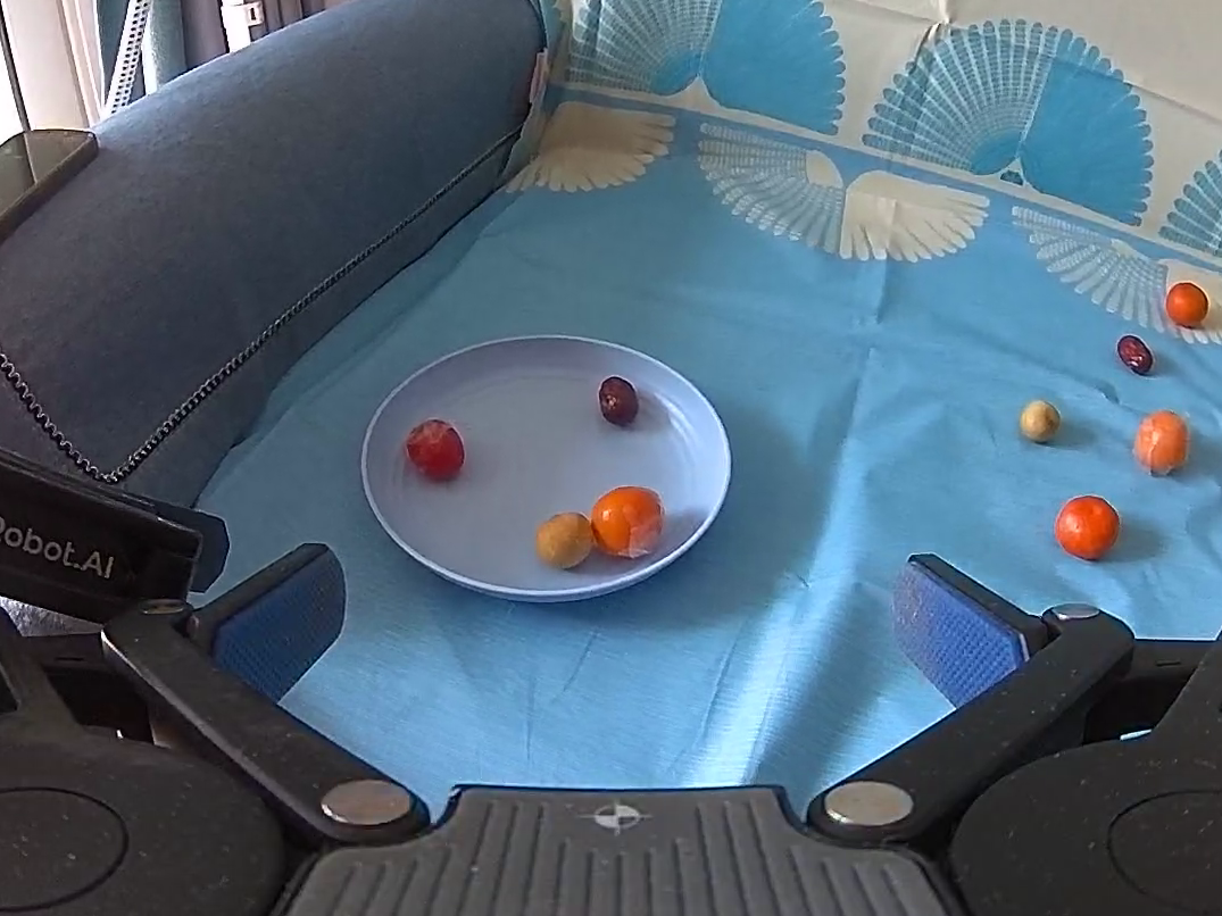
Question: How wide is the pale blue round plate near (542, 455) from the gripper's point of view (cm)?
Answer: 19.7

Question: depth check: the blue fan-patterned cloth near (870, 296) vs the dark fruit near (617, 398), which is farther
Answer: blue fan-patterned cloth

